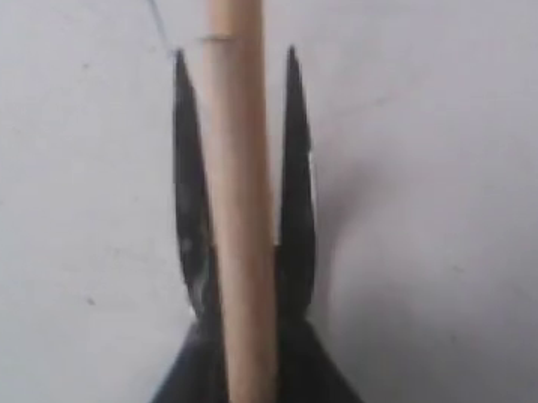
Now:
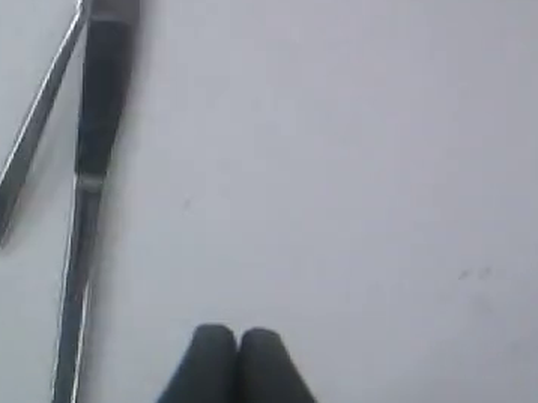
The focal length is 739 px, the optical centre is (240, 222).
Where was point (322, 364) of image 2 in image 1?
out of view
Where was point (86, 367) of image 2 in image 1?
out of view
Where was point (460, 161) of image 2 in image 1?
out of view
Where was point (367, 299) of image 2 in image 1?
out of view
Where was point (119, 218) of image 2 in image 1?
out of view
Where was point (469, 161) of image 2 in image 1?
out of view
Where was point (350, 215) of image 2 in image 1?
out of view
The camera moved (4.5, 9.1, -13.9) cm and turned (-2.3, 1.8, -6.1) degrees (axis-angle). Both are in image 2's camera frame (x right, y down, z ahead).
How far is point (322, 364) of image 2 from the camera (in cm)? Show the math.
Same point in image 1: out of view, so can't triangulate
Estimated depth ≈ 28.7 cm
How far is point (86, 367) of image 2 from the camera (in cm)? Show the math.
Same point in image 1: out of view, so can't triangulate
Estimated depth ≈ 28.9 cm
